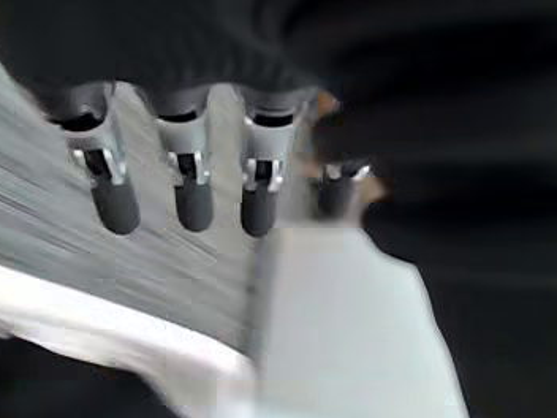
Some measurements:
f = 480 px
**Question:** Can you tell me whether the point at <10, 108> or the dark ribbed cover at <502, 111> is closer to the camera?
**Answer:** the dark ribbed cover at <502, 111>

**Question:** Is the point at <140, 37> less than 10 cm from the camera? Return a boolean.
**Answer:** true

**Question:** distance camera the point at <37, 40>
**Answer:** 7.8 cm

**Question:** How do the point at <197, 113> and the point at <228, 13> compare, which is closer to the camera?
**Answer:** the point at <228, 13>

